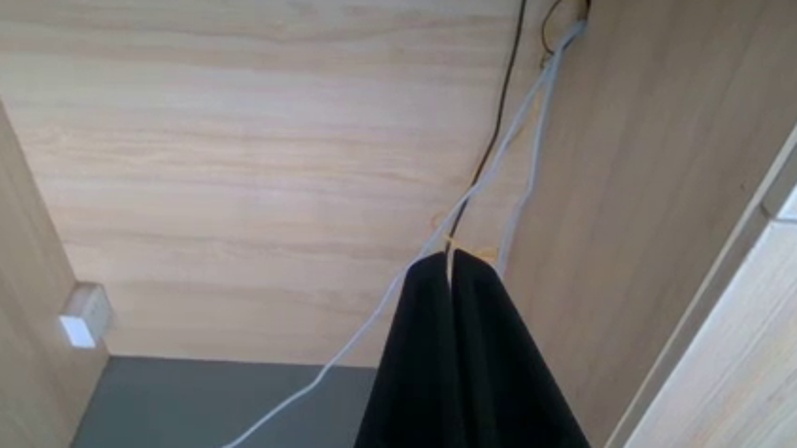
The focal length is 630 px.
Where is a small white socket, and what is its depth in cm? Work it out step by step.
Position in the image: (82, 314)
Edge pixels: (84, 282), (84, 348)
Span in the image = 348 - 282 = 66 px
Real span: about 10.7 cm
Depth = focal length * real span / span in the image = 630 * 10.7 / 66 = 102.1 cm
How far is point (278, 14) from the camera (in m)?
0.722
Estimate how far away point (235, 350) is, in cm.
116.9
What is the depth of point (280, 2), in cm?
71.3
